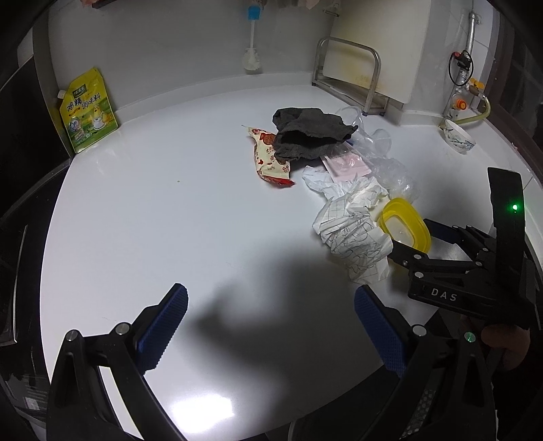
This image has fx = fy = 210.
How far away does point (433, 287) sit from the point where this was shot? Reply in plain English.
The depth is 11.0cm.
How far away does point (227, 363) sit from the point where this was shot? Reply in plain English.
The depth is 13.4cm.
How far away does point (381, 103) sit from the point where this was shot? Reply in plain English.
The depth is 40.0cm.
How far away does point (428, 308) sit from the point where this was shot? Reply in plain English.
The depth is 16.1cm.
